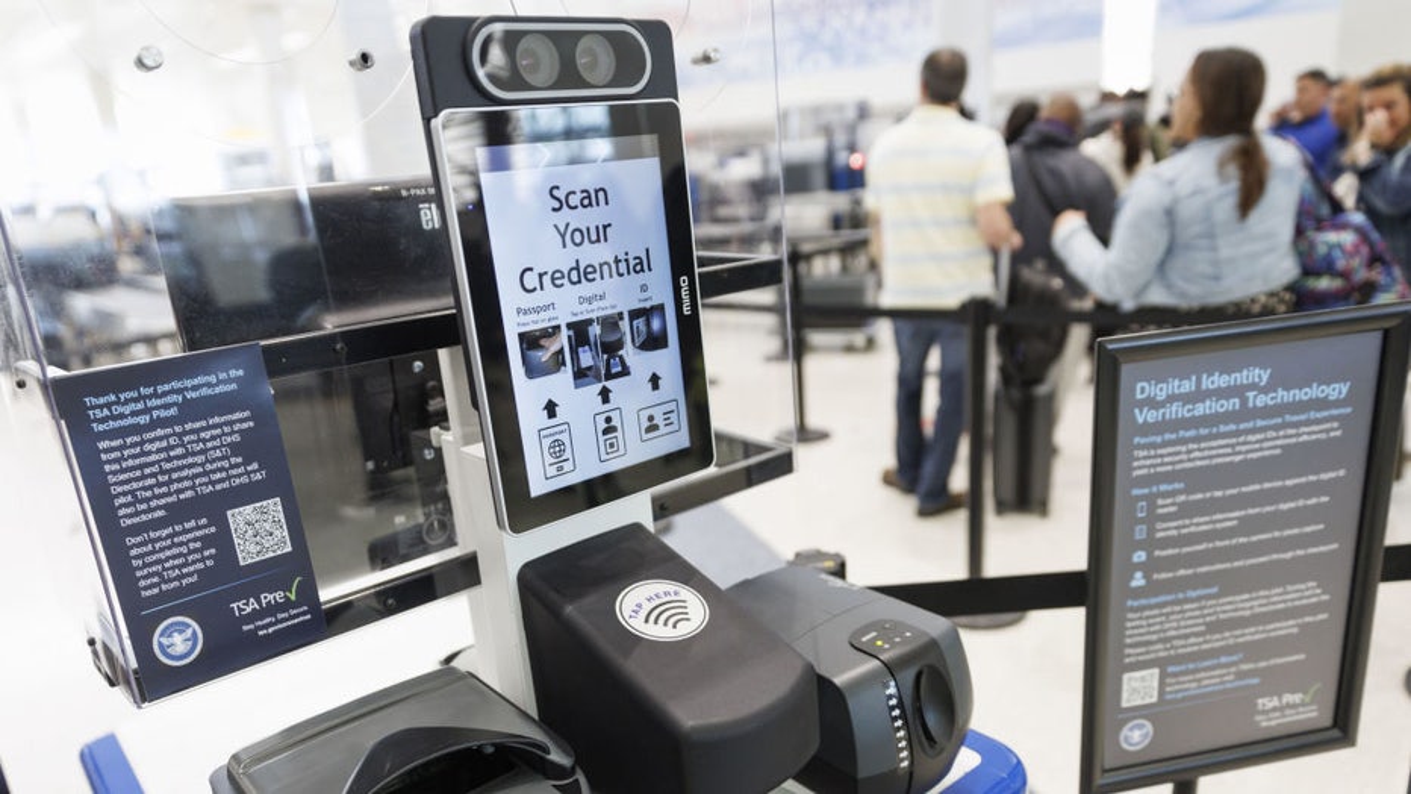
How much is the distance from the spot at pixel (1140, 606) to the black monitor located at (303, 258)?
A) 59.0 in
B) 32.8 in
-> B
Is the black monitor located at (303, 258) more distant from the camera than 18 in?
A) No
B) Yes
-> B
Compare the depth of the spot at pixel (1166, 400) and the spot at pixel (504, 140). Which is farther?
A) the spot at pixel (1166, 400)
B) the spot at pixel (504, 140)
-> A
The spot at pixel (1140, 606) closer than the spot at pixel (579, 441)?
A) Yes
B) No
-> B
